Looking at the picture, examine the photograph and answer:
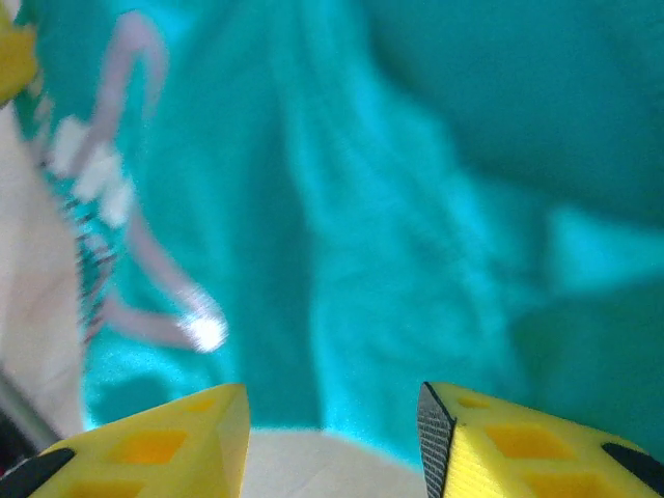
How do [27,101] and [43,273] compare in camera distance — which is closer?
[27,101]

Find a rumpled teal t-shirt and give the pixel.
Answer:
[415,208]

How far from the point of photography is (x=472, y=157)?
4.17 inches

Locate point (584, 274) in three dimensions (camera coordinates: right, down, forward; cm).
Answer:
(6.2, 0.6, 9.8)

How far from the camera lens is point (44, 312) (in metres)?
0.290

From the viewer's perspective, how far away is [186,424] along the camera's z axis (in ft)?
0.234

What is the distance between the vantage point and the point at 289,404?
14.6 centimetres

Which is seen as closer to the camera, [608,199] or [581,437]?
[581,437]

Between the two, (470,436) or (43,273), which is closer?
(470,436)

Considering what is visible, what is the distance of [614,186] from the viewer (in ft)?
0.303

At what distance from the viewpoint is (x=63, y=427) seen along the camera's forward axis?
11.60 inches

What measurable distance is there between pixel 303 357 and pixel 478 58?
105mm

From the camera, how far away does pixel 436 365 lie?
0.121 meters

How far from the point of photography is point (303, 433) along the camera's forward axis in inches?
6.37

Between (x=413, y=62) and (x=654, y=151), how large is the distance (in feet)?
0.197

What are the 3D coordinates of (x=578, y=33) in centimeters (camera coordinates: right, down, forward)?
(5.7, -4.9, 9.2)

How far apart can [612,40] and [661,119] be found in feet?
0.067

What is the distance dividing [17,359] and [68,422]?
0.295 feet
